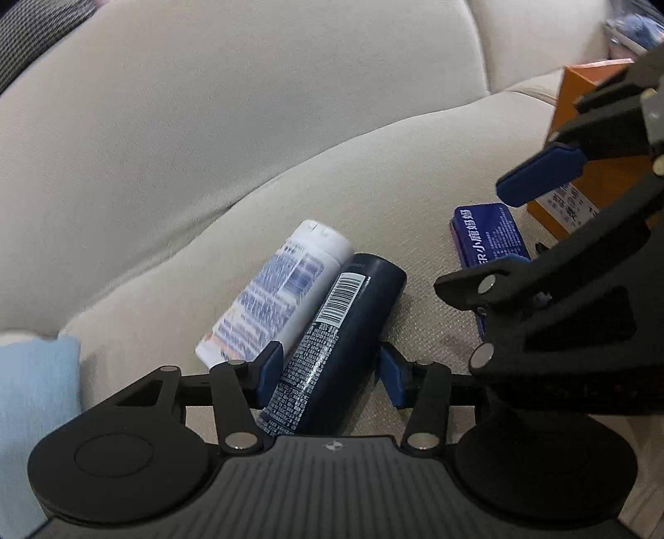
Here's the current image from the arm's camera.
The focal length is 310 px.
Range to the spot at pixel (515, 212)?

About 18.8 cm

how far away is the white tube from the camera in this shot
Answer 'absent' if you can't see it.

About 17.2 cm

At which pixel can you see the dark navy bottle, and how far away, in cm? Answer 'absent' if you can't see it.

(332, 344), 13.9 cm

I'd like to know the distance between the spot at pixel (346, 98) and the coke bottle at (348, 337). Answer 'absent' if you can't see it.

absent

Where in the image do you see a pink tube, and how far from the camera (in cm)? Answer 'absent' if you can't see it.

absent

